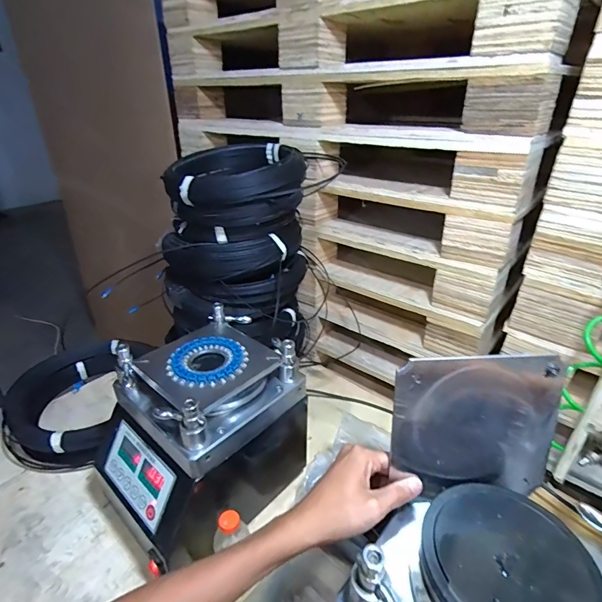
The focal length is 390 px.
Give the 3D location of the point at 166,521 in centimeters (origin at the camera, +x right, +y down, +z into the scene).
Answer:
(-17.8, 29.2, 51.2)

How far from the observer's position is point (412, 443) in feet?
1.307

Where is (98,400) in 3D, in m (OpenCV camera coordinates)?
(-0.497, 0.245, 0.950)

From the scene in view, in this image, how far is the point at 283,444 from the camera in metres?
0.713

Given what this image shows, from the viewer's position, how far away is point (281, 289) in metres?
0.840

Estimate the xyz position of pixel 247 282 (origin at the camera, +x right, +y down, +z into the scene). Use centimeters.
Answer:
(-12.0, -4.1, 86.1)

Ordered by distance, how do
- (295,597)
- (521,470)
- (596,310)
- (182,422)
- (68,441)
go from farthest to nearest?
(68,441), (596,310), (295,597), (182,422), (521,470)

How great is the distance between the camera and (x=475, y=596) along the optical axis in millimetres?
319

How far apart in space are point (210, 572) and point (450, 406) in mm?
270

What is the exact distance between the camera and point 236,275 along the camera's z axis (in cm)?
84.6

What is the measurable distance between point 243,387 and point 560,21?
2.355 feet

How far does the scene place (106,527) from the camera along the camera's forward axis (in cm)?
64.3

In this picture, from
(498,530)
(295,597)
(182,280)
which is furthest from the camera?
(182,280)

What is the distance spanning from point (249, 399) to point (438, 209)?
54.0 cm

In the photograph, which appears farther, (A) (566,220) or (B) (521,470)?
(A) (566,220)

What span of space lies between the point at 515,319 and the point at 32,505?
3.073ft

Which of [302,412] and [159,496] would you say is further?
[302,412]

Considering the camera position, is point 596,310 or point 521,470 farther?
point 596,310

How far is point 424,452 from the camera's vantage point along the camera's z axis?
40.5 cm

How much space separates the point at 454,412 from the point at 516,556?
0.130 metres

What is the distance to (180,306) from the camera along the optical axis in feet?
3.035

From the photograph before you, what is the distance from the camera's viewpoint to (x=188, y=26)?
1092 mm

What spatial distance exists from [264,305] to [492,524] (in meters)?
0.613
